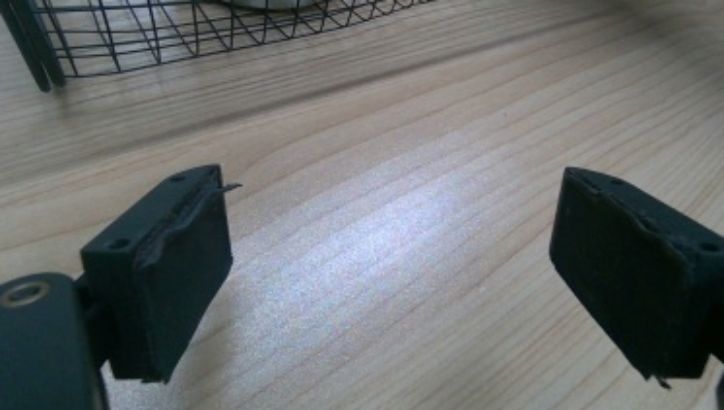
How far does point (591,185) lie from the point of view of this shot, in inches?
around 3 in
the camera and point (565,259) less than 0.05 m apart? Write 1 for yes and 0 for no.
0
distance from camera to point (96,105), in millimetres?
around 144 mm
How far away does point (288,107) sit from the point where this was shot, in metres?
around 0.16 m
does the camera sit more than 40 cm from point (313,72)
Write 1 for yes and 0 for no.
0
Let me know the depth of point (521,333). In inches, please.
around 5 in
